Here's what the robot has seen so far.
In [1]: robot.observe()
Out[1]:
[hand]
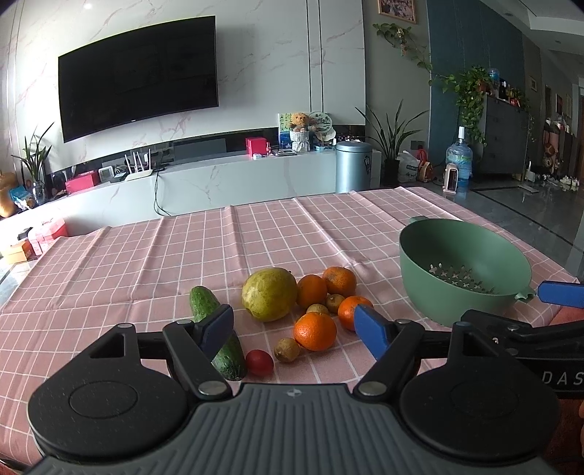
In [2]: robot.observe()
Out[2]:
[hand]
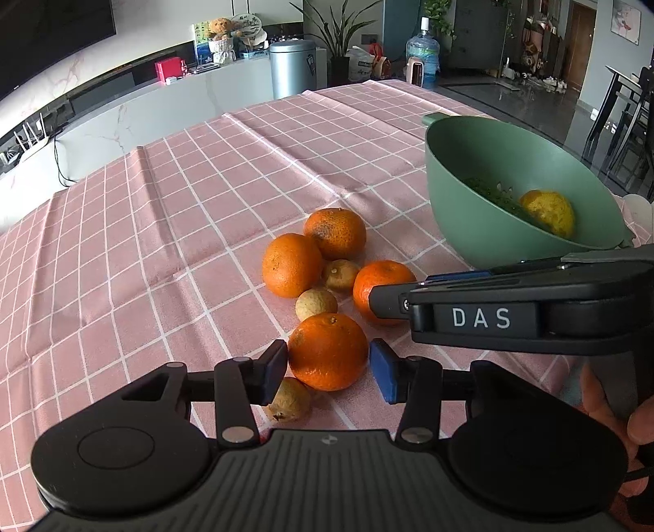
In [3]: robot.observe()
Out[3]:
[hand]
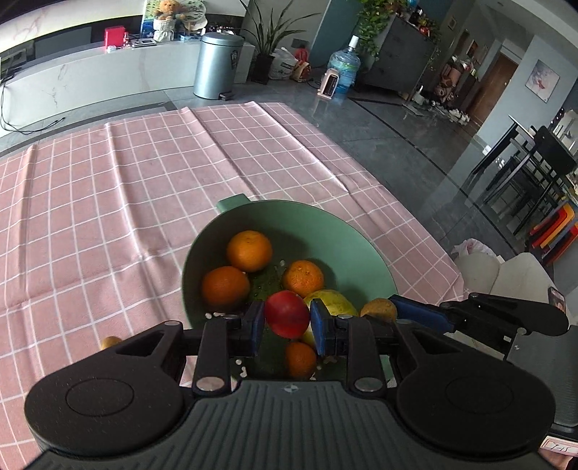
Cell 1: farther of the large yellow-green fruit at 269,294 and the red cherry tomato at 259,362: The large yellow-green fruit.
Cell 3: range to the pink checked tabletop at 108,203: 29.7 centimeters.
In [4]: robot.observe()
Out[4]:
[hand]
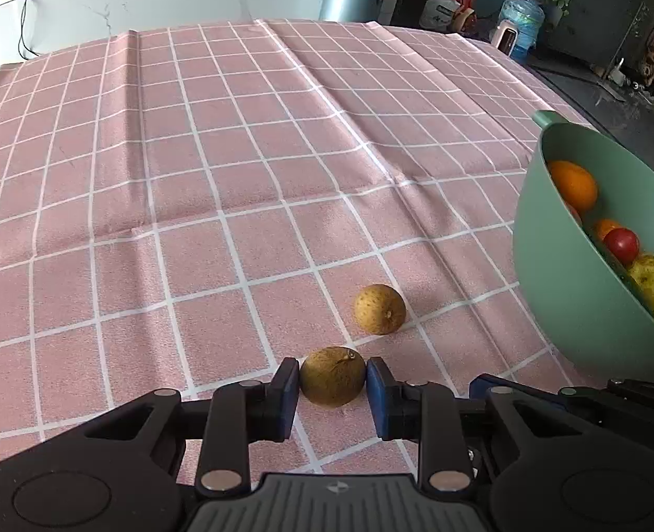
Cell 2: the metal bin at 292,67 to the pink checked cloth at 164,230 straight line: 142.6 centimeters.
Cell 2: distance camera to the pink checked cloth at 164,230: 26.5 centimeters.
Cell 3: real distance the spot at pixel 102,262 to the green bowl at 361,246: 28.6 centimeters.
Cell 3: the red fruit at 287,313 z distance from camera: 13.9 centimeters.
